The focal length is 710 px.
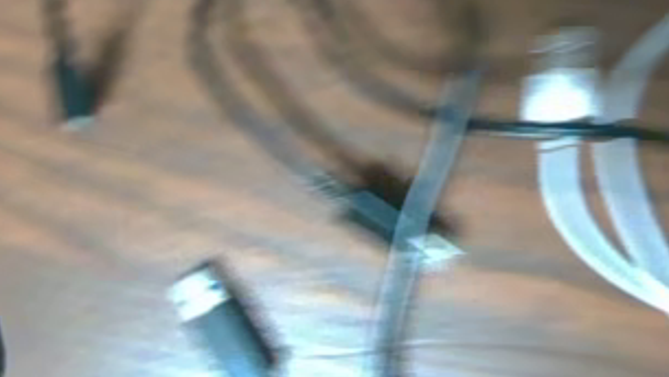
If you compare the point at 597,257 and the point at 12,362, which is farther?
the point at 12,362

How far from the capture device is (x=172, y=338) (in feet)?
0.762

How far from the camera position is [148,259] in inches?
9.18

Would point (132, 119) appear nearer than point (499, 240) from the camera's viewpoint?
No

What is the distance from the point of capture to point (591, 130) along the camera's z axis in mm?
202

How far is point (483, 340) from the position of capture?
0.694 ft

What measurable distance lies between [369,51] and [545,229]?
74mm

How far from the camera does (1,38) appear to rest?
9.54 inches

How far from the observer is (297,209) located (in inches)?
8.73

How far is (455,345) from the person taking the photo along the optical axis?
0.213 metres

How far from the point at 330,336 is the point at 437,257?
0.041m

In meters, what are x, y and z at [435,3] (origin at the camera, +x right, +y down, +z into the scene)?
(0.031, -0.056, 0.210)

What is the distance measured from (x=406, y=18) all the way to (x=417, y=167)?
4.5 cm

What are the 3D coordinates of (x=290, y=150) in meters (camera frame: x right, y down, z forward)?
(-0.014, -0.012, 0.222)

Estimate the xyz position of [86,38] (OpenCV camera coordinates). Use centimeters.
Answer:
(-8.3, -5.0, 23.5)

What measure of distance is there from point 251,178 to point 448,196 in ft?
0.201

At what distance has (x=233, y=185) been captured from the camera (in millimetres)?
226

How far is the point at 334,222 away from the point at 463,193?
0.131 feet

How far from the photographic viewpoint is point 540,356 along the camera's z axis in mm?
208

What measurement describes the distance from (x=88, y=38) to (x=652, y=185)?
18.2cm
